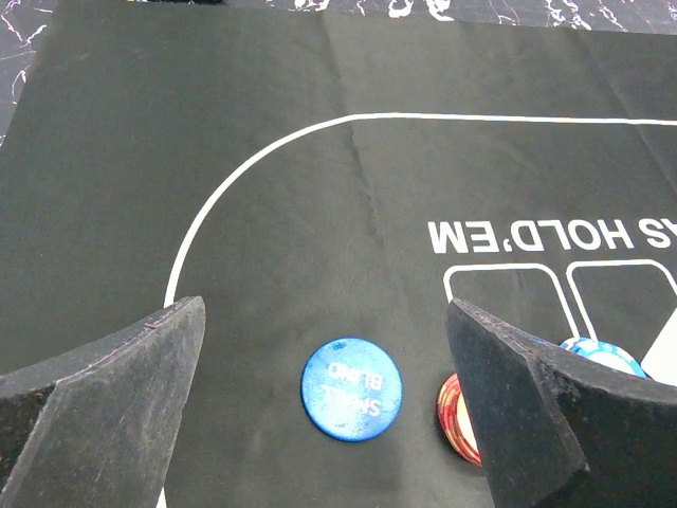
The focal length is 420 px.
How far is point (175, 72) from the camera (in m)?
0.298
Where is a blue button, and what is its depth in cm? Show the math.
Pixel: (351, 388)
Endpoints: (351, 338), (351, 441)
Span in the image = 441 − 338 = 103 px
Actual span ≈ 4.9 cm
Distance = focal length × actual span / span in the image = 420 × 4.9 / 103 = 20.0 cm
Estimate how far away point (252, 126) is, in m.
0.280
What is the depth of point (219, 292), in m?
0.220
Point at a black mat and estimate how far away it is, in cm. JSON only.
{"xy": [264, 212], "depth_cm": 24.8}
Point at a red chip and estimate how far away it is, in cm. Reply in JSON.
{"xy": [453, 418], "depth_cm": 18.6}
